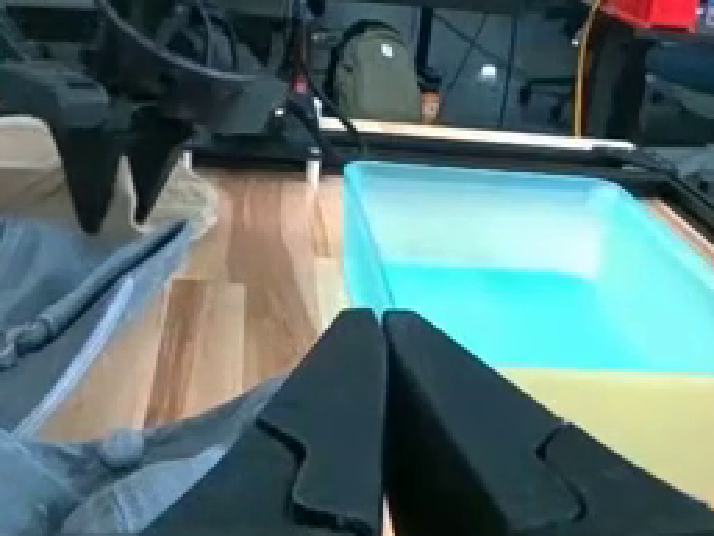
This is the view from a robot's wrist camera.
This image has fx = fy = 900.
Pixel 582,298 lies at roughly 0.585 m from the camera.
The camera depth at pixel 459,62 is 2.644 m.
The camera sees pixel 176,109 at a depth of 0.466 m.
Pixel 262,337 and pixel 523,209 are 0.209 m apart.
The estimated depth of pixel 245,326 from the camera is 0.497 m.
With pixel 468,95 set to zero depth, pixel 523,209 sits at -2.087 m.
